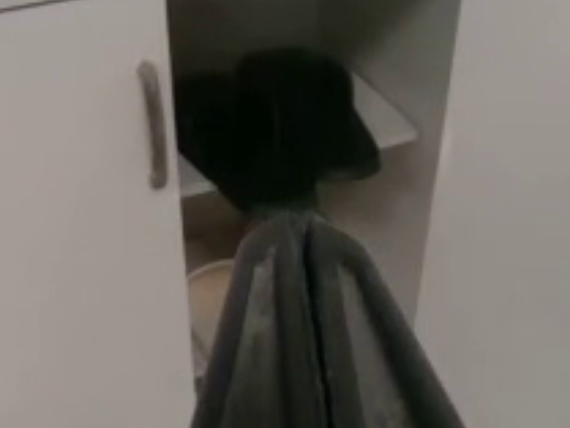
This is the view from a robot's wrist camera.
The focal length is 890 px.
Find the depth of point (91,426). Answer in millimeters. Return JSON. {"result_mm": 800}
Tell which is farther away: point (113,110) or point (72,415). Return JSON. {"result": "point (72,415)"}
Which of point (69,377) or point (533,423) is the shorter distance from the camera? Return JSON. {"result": "point (69,377)"}
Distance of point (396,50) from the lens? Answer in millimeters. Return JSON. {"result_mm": 858}
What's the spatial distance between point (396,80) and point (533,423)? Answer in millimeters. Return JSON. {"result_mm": 370}
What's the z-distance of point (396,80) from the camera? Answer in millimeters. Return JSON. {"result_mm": 870}
